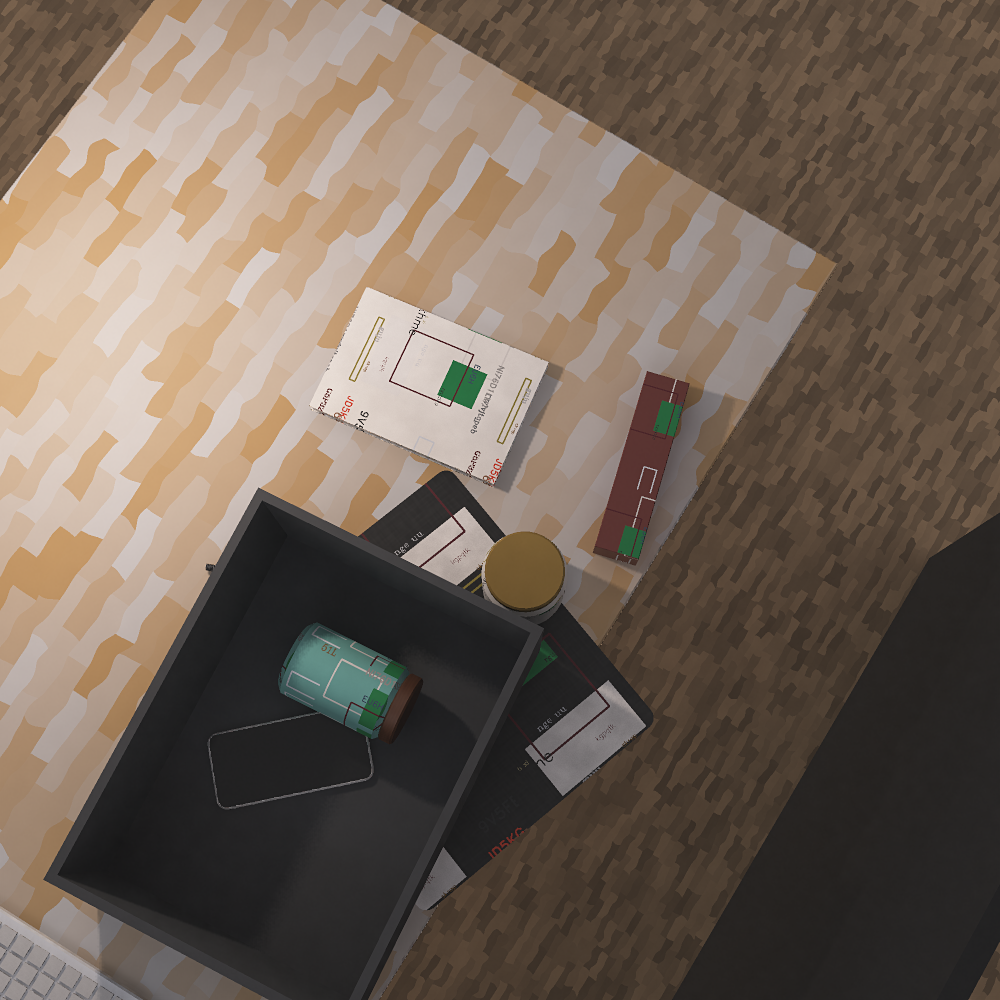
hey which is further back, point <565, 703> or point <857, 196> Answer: Point <857, 196>.
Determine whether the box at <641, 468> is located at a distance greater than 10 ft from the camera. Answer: no
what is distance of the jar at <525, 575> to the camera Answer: I'd say 4.7 ft.
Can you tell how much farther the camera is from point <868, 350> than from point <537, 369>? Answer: My estimate is 2.7 ft.
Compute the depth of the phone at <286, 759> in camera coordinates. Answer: The camera is 4.9 ft from the phone at <286, 759>.
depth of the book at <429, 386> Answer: That's 5.1 ft.
